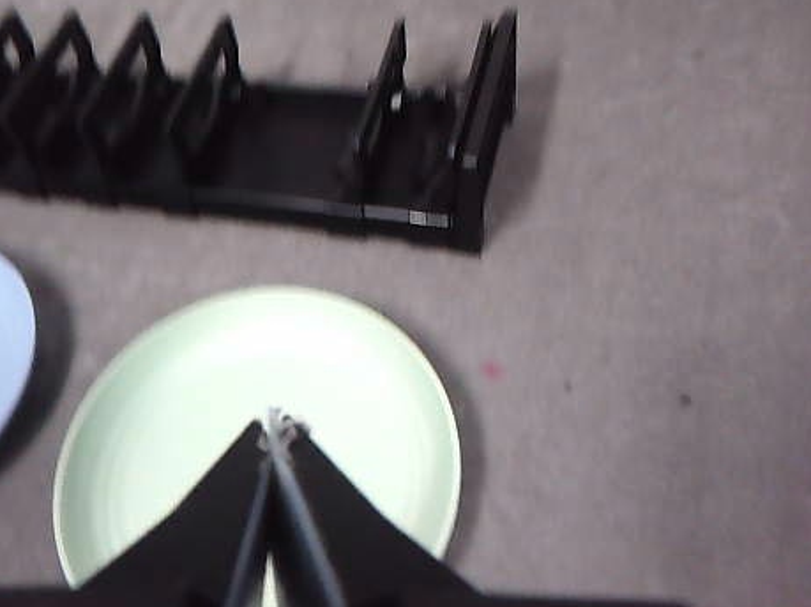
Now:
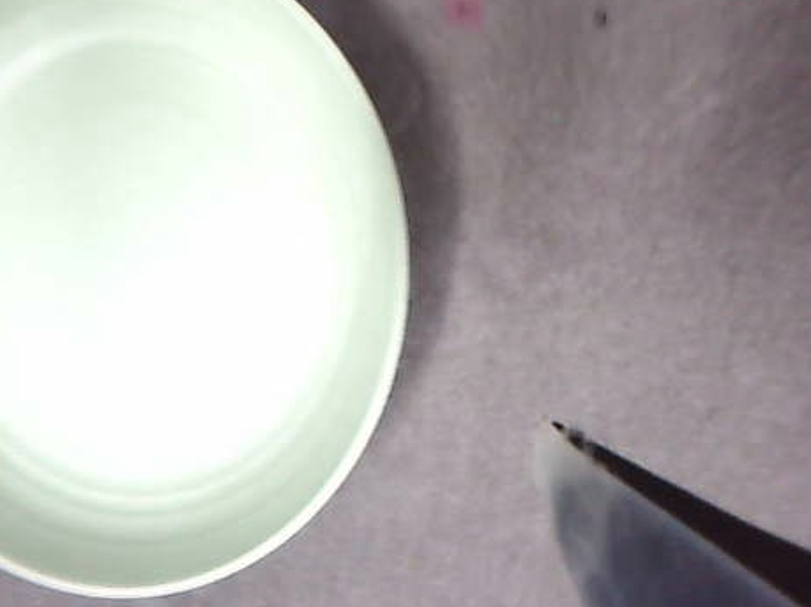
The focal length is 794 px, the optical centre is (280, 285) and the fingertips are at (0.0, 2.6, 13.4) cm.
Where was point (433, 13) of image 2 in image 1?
[477, 370]
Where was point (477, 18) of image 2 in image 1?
[501, 377]
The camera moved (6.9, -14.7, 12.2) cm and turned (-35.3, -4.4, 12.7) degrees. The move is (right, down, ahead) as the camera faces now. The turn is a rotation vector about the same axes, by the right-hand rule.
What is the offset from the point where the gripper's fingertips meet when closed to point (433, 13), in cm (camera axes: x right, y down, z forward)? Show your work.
In image 1: (477, 370)
Lens distortion: small
Without the rotation = (477, 370) rotated by (35.3, 4.4, -12.7) degrees = (537, -226)
Shift in y = -226 - 13 = -239 px
Pixels from centre = -226 - 285 = -511 px
Depth = (focal length * move down - pixels from centre * move ahead) / shift = (794 * (-14.7) - (-511) * 12.2) / (-239) = (-11671.8 - (-6234.2)) / (-239) = -5437.6 / (-239) = 22.8 cm
Right of the camera = (x - centre x) * depth / focal length = (433 - 280) * 22.8 / 794 = 4.4 cm
Down from the camera = (y - centre y) * depth / focal length = (13 - 285) * 22.8 / 794 = -7.8 cm
From the fingertips = (right, down, depth) - fingertips = (4.4, -7.8, 22.8) - (0.0, 2.6, 13.4) = (4.4, -10.4, 9.4) cm
Between the fingers? no
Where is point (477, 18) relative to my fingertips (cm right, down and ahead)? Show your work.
In image 1: (501, 377)
Lens distortion: small
Without the rotation = (501, 377) rotated by (35.3, 4.4, -12.7) degrees = (566, -224)
Shift in y = -224 - 18 = -242 px
Pixels from centre = -224 - 285 = -509 px
Depth = (focal length * move down - pixels from centre * move ahead) / shift = (794 * (-14.7) - (-509) * 12.2) / (-242) = (-11671.8 - (-6209.8)) / (-242) = -5462 / (-242) = 22.6 cm
Right of the camera = (x - centre x) * depth / focal length = (477 - 280) * 22.6 / 794 = 5.6 cm
Down from the camera = (y - centre y) * depth / focal length = (18 - 285) * 22.6 / 794 = -7.6 cm
From the fingertips = (right, down, depth) - fingertips = (5.6, -7.6, 22.6) - (0.0, 2.6, 13.4) = (5.6, -10.2, 9.2) cm
Between the fingers? no
